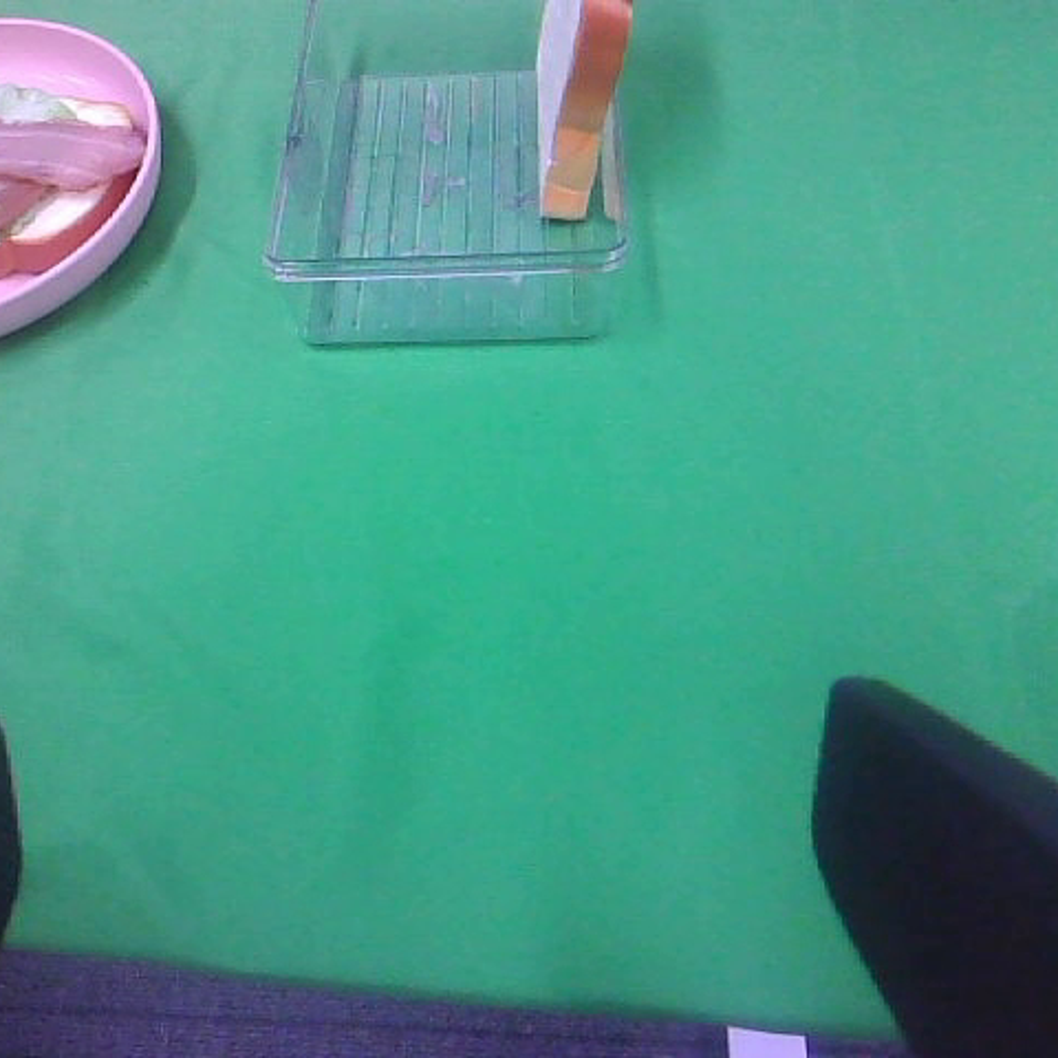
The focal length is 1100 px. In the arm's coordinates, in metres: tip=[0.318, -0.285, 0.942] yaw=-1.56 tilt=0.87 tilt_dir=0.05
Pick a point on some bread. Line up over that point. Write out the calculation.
Bread: pixel (574, 65)
Where the gripper would land: (414, 971)
Error right in the picture: about 0.061 m
Error up in the picture: about 0.294 m
Picture right, in the arm's axes = (cos(yaw), sin(yaw)) = (cos(-1.56), sin(-1.56)) = (0.011, -1.000)
Picture up, in the arm's axes = (-sin(yaw), cos(yaw)) = (1.000, 0.011)
Move = error right * picture right + error up * picture up = 0.061 * (0.011, -1.000) + 0.294 * (1.000, 0.011) = (0.295, -0.058) m
Goal = tip + move = (0.318, -0.285) + (0.295, -0.058) = (0.613, -0.343) m
Length of the move = sqrt(0.295^2 + (-0.058)^2) = 0.301 m
Lined up already (within 0.02 m)? 0.301 >= 0.02, so no
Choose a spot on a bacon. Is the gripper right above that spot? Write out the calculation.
Bacon: pixel (73, 155)
Where the gripper would land: (414, 971)
Error right in the picture: about -0.140 m
Error up in the picture: about 0.319 m
Picture right, in the arm's axes = (cos(yaw), sin(yaw)) = (cos(-1.56), sin(-1.56)) = (0.011, -1.000)
Picture up, in the arm's axes = (-sin(yaw), cos(yaw)) = (1.000, 0.011)
Move = error right * picture right + error up * picture up = -0.140 * (0.011, -1.000) + 0.319 * (1.000, 0.011) = (0.317, 0.144) m
Goal = tip + move = (0.318, -0.285) + (0.317, 0.144) = (0.635, -0.141) m
Length of the move = sqrt(0.317^2 + 0.144^2) = 0.348 m
Lined up (within 0.02 m)? 0.348 >= 0.02, so no
